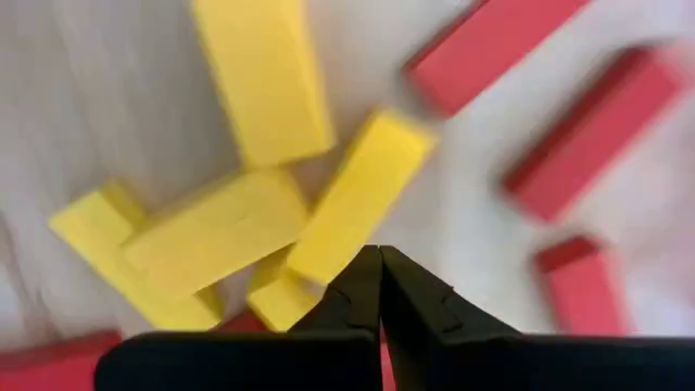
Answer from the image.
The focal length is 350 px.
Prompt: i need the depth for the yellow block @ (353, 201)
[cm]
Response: 13.6

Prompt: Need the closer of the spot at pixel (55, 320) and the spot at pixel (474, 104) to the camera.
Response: spot at pixel (474, 104)

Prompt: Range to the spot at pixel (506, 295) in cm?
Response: 18.1

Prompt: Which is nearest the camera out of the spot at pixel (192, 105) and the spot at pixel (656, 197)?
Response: spot at pixel (192, 105)

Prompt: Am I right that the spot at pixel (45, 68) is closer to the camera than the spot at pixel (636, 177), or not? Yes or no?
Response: Yes

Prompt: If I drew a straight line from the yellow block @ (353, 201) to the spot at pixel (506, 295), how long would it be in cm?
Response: 10.4

